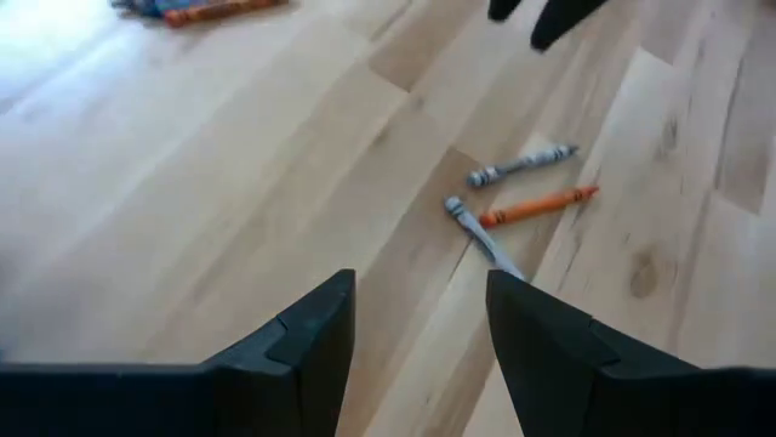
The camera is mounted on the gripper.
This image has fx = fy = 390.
Aligning the TCP with the grey crayon at 454,205 requires a shift to the right.
To face the grey-blue crayon at 548,157 head-on, the hand should translate 3.8 inches right and 0.2 inches up.
The orange crayon at 531,208 lies roughly 6.6 inches from the fingertips.
Ignoring sideways offset, the grey-blue crayon at 548,157 is ahead of the fingertips along the gripper's axis by 6.8 inches.
For the fingertips to be even with the grey crayon at 454,205, the arm must advance 5.3 inches.
